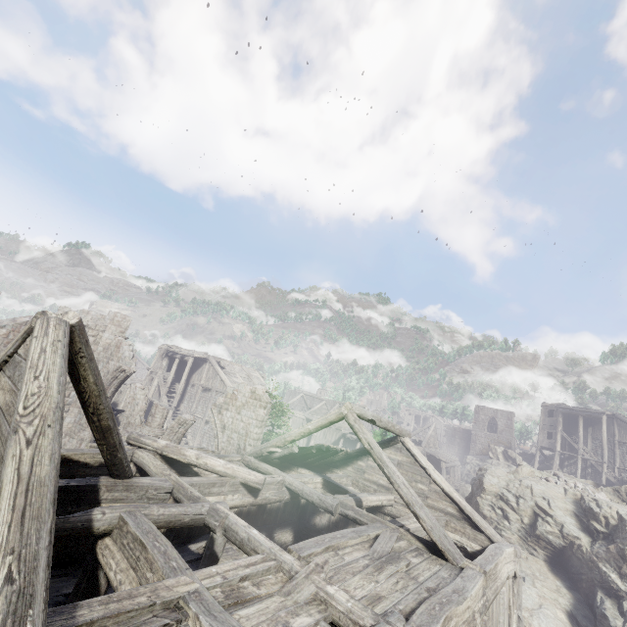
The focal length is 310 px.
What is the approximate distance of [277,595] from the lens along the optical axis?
5.11 metres

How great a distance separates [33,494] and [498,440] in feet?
208

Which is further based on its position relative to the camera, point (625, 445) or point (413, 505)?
point (625, 445)

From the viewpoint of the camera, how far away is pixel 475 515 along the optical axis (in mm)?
11758

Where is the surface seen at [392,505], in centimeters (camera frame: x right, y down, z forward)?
(339, 823, 1348)

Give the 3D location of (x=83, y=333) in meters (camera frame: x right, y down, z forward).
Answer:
(-3.94, 0.34, 5.37)

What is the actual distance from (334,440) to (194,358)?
2074 cm

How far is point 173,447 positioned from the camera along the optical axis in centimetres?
1035

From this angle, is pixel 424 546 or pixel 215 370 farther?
pixel 215 370

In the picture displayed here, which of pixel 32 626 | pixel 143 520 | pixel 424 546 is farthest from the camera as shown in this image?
pixel 424 546

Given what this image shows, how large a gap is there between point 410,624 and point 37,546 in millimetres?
5298

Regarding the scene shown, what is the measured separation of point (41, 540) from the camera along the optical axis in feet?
8.99

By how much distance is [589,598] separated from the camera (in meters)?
14.8

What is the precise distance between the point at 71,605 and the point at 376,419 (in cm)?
1070

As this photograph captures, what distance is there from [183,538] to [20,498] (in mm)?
10893

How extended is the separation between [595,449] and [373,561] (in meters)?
46.1

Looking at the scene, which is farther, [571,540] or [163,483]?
[571,540]

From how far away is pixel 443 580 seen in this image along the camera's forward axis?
703cm

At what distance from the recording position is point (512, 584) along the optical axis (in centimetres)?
1061

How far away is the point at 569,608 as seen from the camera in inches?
578

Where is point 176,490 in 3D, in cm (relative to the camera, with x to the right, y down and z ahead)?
(-353, 457, 809)

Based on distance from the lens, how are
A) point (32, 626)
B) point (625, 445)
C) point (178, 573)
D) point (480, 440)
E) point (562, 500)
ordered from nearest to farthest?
1. point (32, 626)
2. point (178, 573)
3. point (562, 500)
4. point (625, 445)
5. point (480, 440)

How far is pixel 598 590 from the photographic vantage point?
47.1 feet
